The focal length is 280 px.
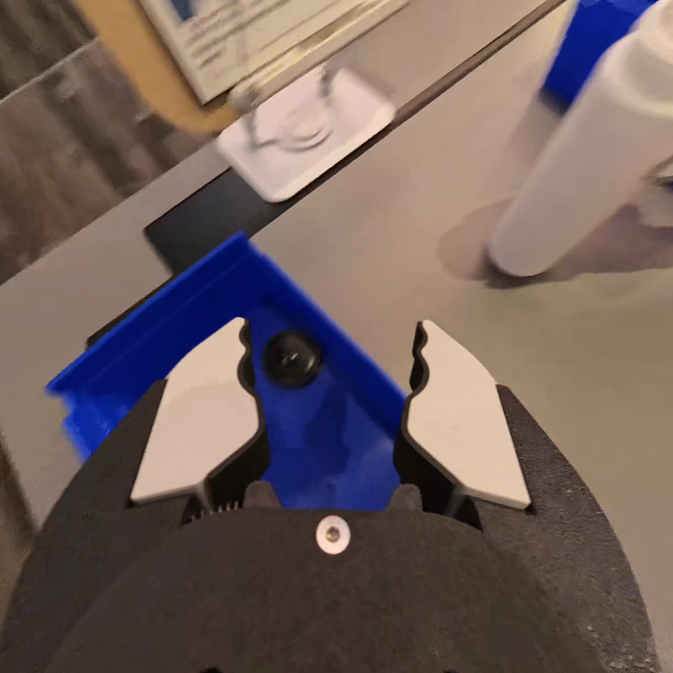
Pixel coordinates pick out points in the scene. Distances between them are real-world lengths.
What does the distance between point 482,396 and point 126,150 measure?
202.5 centimetres

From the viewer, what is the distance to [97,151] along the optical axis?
1.474 m

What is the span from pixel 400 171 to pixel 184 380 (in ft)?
1.309

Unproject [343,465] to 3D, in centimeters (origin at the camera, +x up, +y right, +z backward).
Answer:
(-13.2, 0.7, -28.9)

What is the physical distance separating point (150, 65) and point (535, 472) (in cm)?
33.9

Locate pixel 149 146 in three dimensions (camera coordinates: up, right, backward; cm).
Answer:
(97.0, -95.5, -144.2)

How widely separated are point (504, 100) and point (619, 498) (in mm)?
500

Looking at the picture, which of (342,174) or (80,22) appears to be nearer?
(342,174)

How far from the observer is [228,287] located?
29.3cm

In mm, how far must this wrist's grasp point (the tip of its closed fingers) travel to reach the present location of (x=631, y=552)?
345

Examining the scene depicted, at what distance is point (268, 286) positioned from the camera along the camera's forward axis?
1.072 feet

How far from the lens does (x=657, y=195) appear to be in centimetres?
33.5

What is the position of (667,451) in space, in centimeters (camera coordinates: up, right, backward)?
(-10.9, 31.3, -26.7)

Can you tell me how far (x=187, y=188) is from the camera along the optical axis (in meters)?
0.407

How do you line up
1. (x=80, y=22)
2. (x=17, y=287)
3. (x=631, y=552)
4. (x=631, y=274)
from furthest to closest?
(x=80, y=22) → (x=17, y=287) → (x=631, y=274) → (x=631, y=552)

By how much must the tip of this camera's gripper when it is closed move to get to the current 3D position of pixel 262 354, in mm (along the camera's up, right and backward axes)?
(-28, -80, -165)

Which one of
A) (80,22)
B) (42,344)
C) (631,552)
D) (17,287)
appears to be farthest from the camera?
(80,22)

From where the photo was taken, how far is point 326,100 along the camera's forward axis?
419mm

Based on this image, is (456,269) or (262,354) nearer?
(262,354)

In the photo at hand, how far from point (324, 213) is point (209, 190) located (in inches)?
6.77

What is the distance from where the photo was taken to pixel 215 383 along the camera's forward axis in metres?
0.086

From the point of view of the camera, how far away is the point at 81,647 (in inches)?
1.48

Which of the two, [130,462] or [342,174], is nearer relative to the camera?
[130,462]

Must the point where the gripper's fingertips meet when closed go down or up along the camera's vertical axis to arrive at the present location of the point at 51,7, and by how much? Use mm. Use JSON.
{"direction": "up", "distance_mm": 2207}

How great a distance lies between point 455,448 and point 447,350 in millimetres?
43

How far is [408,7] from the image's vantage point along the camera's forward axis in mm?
465

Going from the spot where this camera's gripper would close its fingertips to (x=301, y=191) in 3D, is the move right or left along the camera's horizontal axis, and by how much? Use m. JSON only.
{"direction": "left", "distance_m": 0.048}
